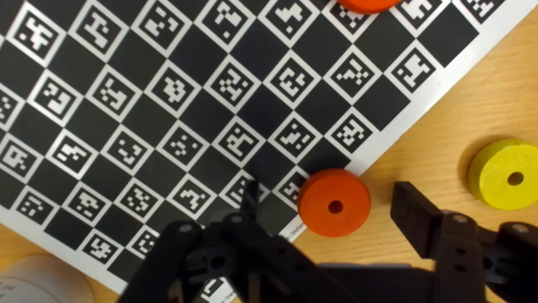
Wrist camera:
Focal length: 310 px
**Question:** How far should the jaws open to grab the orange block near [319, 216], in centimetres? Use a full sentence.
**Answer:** A gripper closing on the orange block near [319, 216] needs an opening of about 4 cm.

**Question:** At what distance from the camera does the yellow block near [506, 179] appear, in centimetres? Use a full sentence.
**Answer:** The camera depth at the yellow block near [506, 179] is 15 cm.

